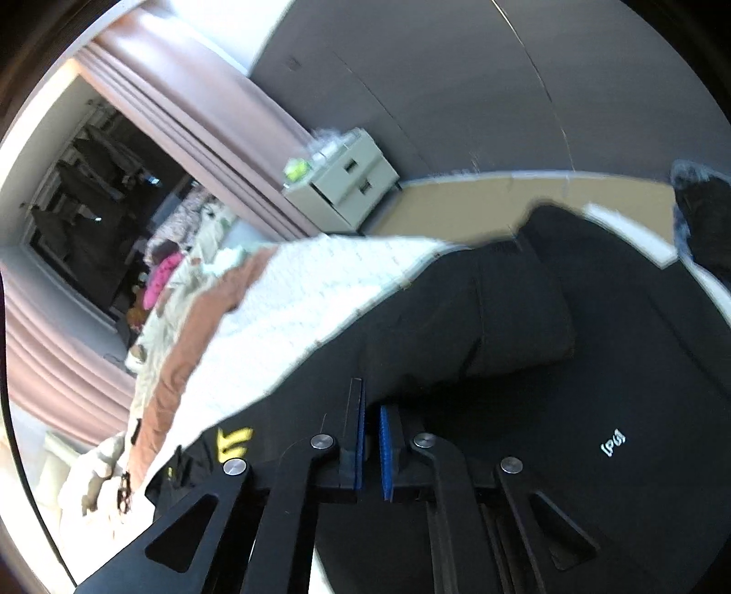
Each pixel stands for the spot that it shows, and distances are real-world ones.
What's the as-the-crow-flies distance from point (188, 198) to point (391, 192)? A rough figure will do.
Roughly 131 cm in a straight line.
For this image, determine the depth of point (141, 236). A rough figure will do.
Depth: 178 cm.
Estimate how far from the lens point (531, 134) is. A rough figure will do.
Around 74 cm.
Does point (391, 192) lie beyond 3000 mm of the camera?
Nope
